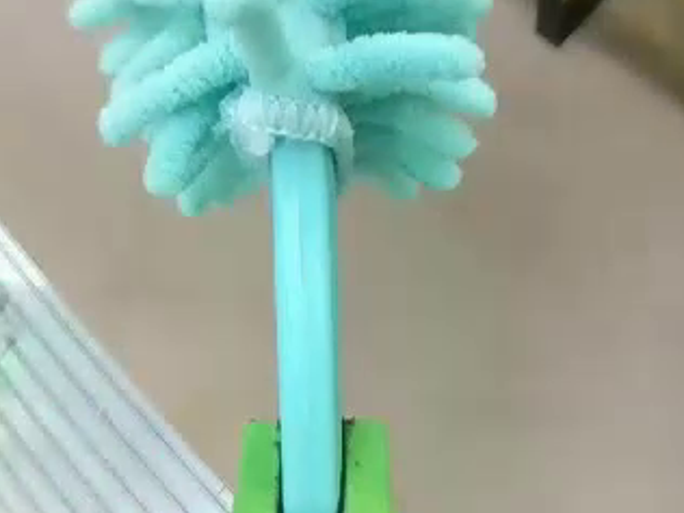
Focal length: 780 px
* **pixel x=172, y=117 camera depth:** 129mm
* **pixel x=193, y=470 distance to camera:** 702mm
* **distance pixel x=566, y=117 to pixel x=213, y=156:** 503mm
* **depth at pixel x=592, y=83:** 592mm
